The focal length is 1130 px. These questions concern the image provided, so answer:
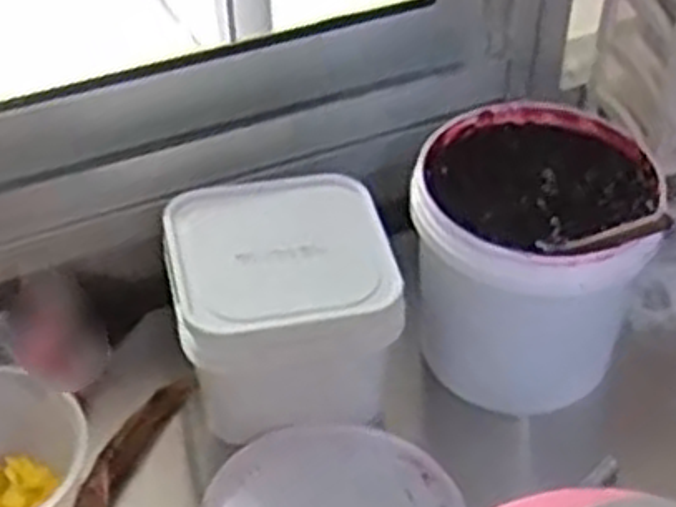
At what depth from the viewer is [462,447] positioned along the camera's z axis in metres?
1.009

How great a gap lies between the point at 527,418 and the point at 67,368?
0.393 meters

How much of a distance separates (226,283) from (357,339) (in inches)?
4.19

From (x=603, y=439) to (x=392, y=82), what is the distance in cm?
39.2

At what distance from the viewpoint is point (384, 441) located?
0.903m

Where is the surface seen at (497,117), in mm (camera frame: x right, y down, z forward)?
(132, -112, 945)

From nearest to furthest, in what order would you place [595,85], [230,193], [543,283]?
[543,283] → [230,193] → [595,85]

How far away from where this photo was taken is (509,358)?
0.945 meters

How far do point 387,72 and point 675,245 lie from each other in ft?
1.037

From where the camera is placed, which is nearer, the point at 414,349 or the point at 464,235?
the point at 464,235

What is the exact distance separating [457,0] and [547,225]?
0.257 meters

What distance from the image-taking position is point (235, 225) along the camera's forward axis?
0.908 metres

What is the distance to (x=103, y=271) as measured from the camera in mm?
1034

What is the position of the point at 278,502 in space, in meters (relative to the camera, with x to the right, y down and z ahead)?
(-0.046, 0.189, 0.854)

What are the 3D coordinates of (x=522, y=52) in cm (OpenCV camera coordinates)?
(17.1, -18.5, 106.1)

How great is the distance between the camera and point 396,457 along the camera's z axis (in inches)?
35.10

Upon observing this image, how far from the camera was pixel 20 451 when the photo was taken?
885mm

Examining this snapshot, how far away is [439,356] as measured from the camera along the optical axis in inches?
37.56

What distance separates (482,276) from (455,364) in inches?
4.86

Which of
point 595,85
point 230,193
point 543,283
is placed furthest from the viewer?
point 595,85

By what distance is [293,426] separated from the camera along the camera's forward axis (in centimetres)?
90.6

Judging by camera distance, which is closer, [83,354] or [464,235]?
[464,235]

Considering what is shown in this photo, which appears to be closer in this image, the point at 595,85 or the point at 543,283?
the point at 543,283
